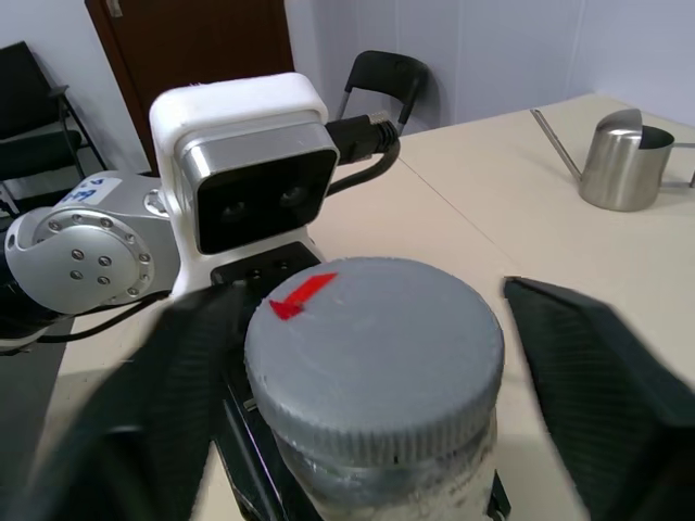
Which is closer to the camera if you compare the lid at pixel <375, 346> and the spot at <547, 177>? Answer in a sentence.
Between the lid at pixel <375, 346> and the spot at <547, 177>, the one that comes first in depth is the lid at pixel <375, 346>.
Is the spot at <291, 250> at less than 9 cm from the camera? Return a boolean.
False
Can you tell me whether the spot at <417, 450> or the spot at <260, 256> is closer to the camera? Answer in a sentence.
Checking the spot at <417, 450> against the spot at <260, 256>, the one with less depth is the spot at <417, 450>.
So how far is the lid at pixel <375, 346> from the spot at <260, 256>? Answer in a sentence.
The vector from the lid at pixel <375, 346> to the spot at <260, 256> has a length of 8.3 cm.
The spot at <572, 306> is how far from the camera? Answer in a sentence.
Seen from the camera, the spot at <572, 306> lies at a depth of 7.6 cm.
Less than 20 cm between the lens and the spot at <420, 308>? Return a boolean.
True
